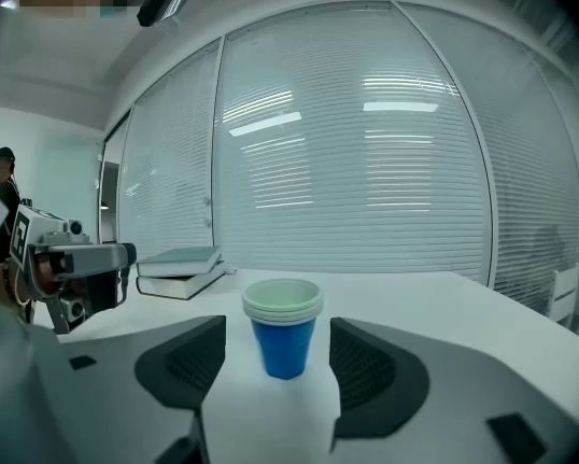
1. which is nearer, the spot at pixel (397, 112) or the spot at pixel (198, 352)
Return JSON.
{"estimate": "spot at pixel (198, 352)"}
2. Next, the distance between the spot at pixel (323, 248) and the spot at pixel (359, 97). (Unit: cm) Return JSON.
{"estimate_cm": 58.9}
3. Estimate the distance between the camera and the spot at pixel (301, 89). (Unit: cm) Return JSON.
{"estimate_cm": 55.4}
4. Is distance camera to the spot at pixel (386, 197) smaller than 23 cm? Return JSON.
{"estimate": false}
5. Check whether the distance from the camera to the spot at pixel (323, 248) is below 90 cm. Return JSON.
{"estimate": true}
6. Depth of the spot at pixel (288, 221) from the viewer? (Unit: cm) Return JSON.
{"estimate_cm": 58.9}
